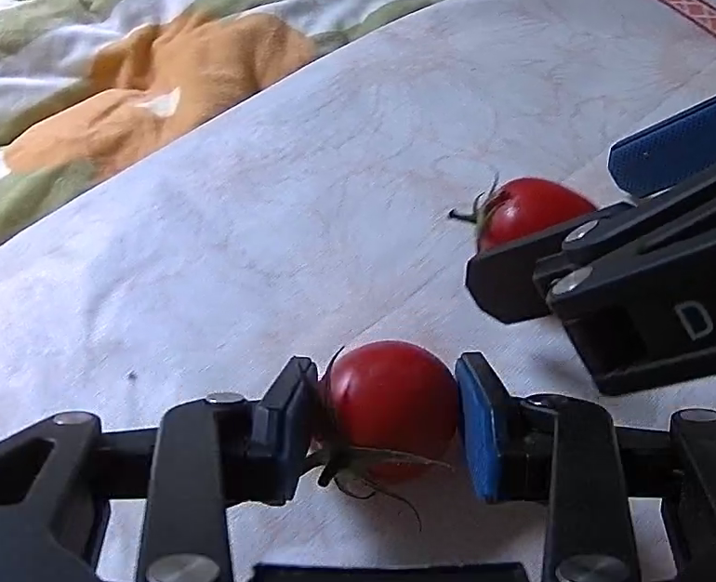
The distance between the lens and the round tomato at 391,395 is 13.4 cm.
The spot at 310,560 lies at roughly 14.8 cm from the camera.
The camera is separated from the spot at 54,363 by 19.1 cm.
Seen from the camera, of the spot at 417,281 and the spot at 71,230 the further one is the spot at 71,230.
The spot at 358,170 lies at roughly 22.7 cm from the camera.
